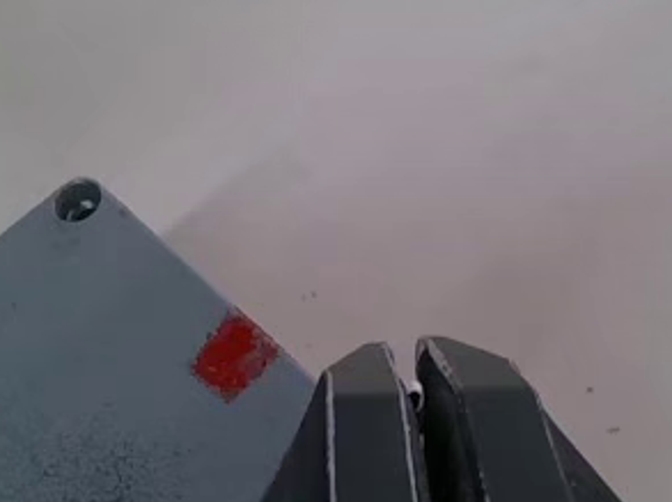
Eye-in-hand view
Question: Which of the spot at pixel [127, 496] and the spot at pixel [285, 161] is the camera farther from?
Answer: the spot at pixel [285, 161]

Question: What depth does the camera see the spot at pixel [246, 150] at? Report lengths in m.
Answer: around 0.221 meters

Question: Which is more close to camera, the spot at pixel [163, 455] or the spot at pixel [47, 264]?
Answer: the spot at pixel [163, 455]

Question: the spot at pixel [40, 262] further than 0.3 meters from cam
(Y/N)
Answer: N

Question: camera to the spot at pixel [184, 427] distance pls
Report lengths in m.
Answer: around 0.119 meters

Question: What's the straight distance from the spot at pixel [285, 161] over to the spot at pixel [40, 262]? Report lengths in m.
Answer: around 0.089 meters

